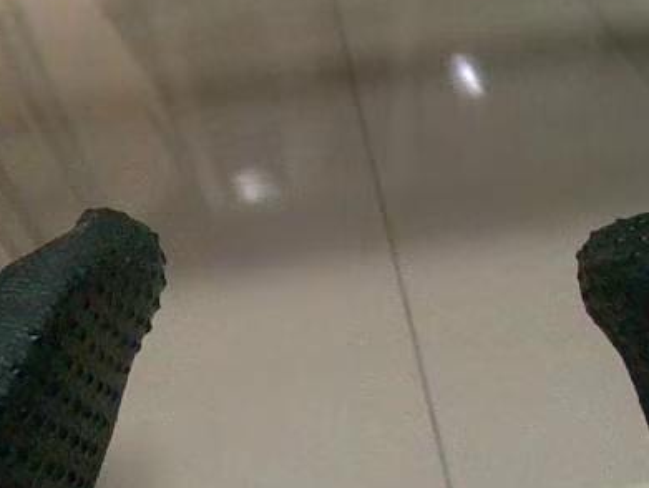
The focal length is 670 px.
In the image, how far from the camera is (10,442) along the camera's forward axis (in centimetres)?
6.4

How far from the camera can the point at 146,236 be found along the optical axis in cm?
10.3

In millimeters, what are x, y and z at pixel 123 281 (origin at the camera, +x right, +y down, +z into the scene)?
(-27, 5, 91)

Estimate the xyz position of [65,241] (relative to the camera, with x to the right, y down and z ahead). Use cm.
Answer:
(-3.4, 0.0, 8.8)

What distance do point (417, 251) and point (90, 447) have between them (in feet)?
2.999

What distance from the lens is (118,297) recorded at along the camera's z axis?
89 mm

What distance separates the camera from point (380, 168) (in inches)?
42.89

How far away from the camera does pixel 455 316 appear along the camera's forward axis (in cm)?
91.7

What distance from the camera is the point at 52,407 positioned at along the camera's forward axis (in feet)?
0.231

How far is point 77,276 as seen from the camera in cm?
7.8

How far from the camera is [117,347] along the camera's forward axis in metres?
0.089

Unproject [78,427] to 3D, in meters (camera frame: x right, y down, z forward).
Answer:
(-0.027, 0.020, 0.077)

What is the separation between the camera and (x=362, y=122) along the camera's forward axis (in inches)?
45.92
